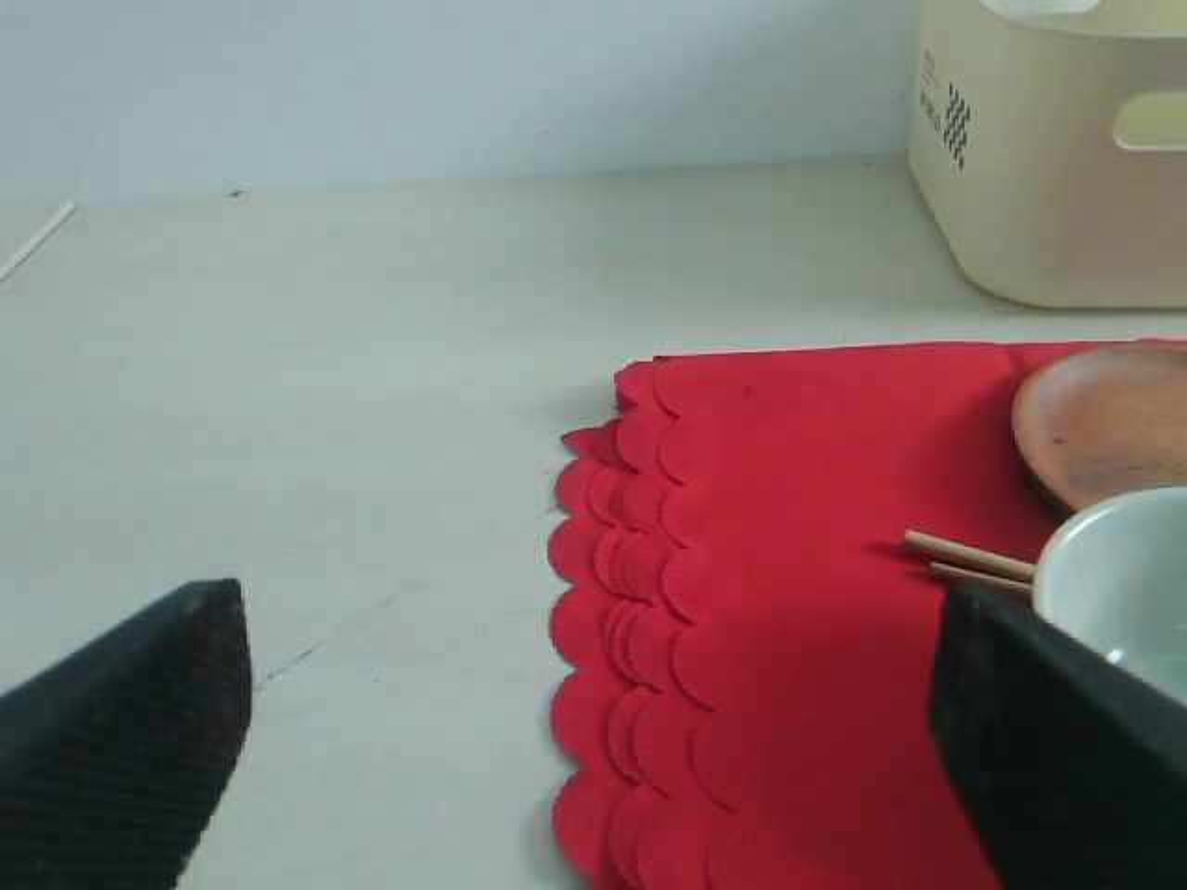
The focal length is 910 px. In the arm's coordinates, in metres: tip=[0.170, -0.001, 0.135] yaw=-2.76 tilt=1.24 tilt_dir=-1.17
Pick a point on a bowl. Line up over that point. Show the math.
Bowl: pixel (1121, 575)
Where the gripper would land: below the picture
Error right in the picture ≈ 0.143 m
Error up in the picture ≈ 0.100 m
Picture right, in the arm's axes = (cos(yaw), sin(yaw)) = (cos(-2.76), sin(-2.76)) = (-0.928, -0.372)
Picture up, in the arm's axes = (-sin(yaw), cos(yaw)) = (0.372, -0.928)
Move = error right × picture right + error up × picture up = 0.143 × (-0.928, -0.372) + 0.100 × (0.372, -0.928) = (-0.096, -0.146) m
Target = tip + move = (0.170, -0.001) + (-0.096, -0.146) = (0.074, -0.147) m
Distance to move = √((-0.096)² + (-0.146)²) = 0.175 m
Lined up before the move (within 0.02 m)? 0.175 ≥ 0.02, so no
